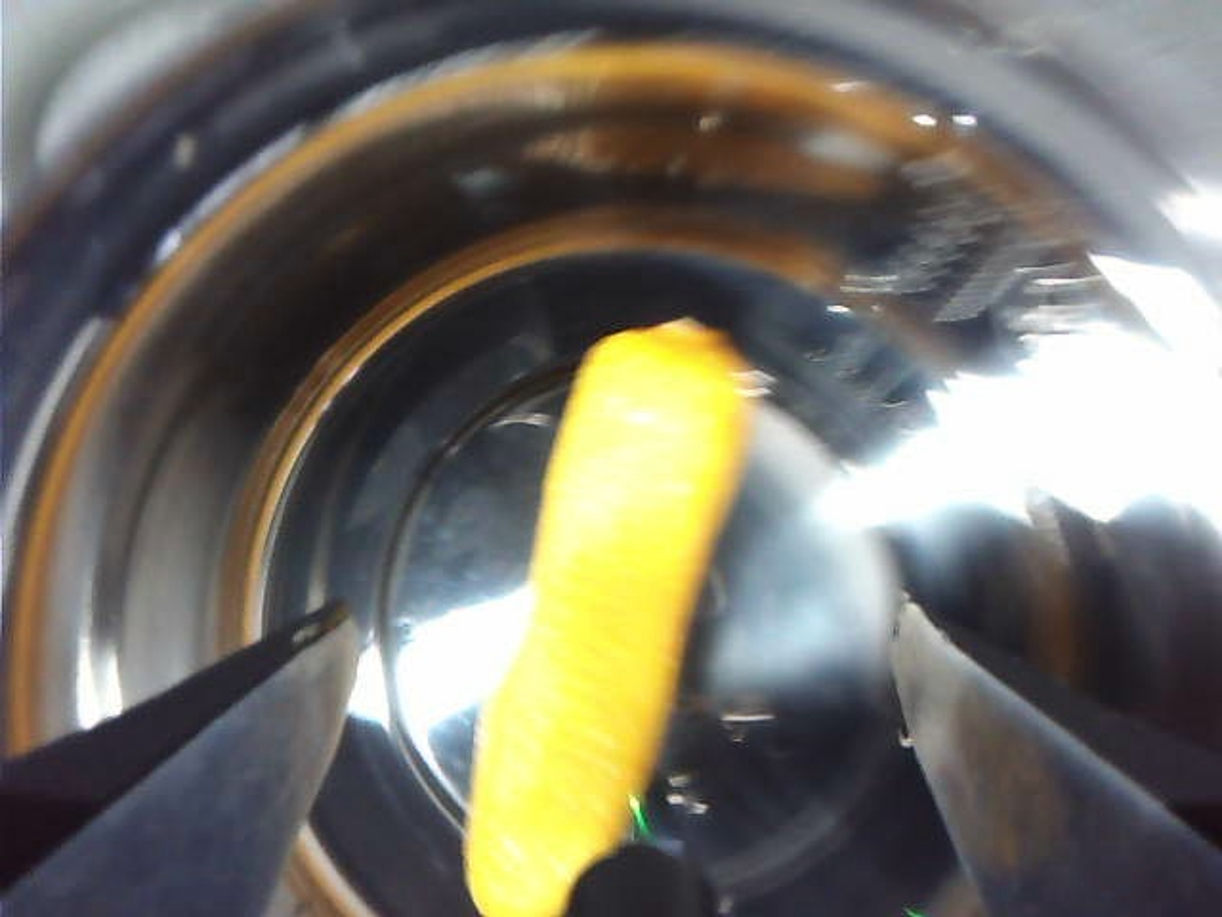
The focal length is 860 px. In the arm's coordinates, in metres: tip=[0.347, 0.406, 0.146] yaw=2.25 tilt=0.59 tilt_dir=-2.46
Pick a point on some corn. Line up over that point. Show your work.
Corn: pixel (608, 633)
Where the gripper would land: (624, 626)
Gap right in the picture ≈ -0.003 m
Gap up in the picture ≈ -0.001 m
Picture right, in the arm's axes = (cos(yaw), sin(yaw)) = (cos(2.25), sin(2.25)) = (-0.628, 0.778)
Picture up, in the arm's axes = (-sin(yaw), cos(yaw)) = (-0.778, -0.628)
Move = gap right × picture right + gap up × picture up = -0.003 × (-0.628, 0.778) + (-0.001) × (-0.778, -0.628) = (0.003, -0.002) m
Goal = tip + move = (0.347, 0.406) + (0.003, -0.002) = (0.350, 0.404) m
Length of the move = √(0.003² + (-0.002)²) = 0.004 m
Lined up to begin with (within 0.02 m)? 0.004 < 0.02, so yes
